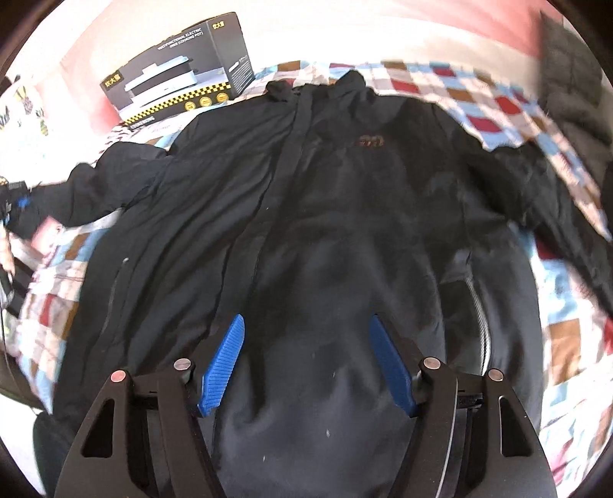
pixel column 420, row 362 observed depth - 0.07 m
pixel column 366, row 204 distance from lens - 0.21 m
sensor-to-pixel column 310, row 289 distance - 0.15 m
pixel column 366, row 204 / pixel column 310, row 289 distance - 0.10 m
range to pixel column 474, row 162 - 0.20 m
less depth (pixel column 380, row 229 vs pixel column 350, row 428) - Pixel column 350, row 428
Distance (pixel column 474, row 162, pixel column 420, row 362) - 0.25 m
